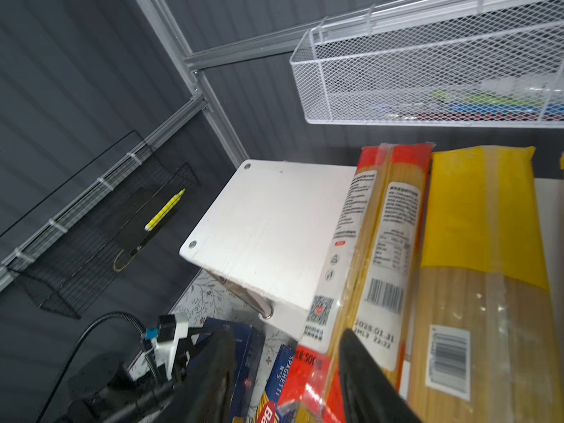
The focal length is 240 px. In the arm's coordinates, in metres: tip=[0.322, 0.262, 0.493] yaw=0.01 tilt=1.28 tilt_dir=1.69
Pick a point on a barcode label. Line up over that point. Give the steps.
Barcode label: at (448, 366)
Where the gripper would land: (336, 394)
Gap right in the image ≈ 0.076 m
Gap up in the image ≈ 0.008 m
Image right, in the arm's axes = (cos(yaw), sin(yaw)) = (cos(0.01), sin(0.01)) = (1.000, 0.010)
Image up, in the arm's axes = (-sin(yaw), cos(yaw)) = (-0.010, 1.000)
Move = gap right × image right + gap up × image up = 0.076 × (1.000, 0.010) + 0.008 × (-0.010, 1.000) = (0.076, 0.009) m
Goal = tip + move = (0.322, 0.262) + (0.076, 0.009) = (0.398, 0.271) m
Length of the move = √(0.076² + 0.009²) = 0.077 m
Already lined up (within 0.02 m)? 0.077 ≥ 0.02, so no
